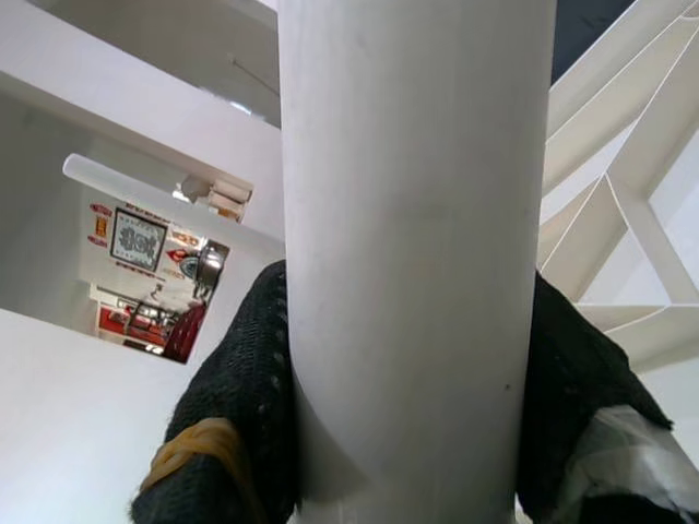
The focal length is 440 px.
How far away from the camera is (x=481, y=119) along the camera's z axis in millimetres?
55

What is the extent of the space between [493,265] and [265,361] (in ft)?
0.11

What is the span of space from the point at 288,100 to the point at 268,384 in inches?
1.53

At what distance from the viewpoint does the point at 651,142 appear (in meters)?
0.28

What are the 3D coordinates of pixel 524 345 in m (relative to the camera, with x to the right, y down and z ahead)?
(0.024, 0.012, 0.062)

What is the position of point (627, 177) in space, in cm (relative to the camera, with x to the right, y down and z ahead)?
(17.9, -5.2, 28.6)

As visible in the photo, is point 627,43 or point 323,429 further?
point 627,43

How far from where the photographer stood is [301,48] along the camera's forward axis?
2.26 inches

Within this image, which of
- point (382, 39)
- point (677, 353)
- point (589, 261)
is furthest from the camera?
point (589, 261)

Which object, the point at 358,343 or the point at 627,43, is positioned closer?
the point at 358,343

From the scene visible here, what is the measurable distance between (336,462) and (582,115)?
0.35 m

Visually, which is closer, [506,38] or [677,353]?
[506,38]

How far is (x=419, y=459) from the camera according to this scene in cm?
5.8

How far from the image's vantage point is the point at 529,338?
6.3 cm

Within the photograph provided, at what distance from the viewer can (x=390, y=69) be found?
5.3 cm

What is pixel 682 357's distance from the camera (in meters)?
0.21

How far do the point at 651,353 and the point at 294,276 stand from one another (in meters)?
0.24

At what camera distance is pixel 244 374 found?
0.06m

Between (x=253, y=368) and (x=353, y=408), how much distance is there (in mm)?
15

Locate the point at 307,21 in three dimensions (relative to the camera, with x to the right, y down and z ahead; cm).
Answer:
(-0.5, -3.0, 5.6)

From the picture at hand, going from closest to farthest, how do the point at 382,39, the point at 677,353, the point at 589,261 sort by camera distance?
the point at 382,39 → the point at 677,353 → the point at 589,261

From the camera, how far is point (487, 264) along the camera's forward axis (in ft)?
0.18

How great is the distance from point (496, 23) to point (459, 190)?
0.80 inches
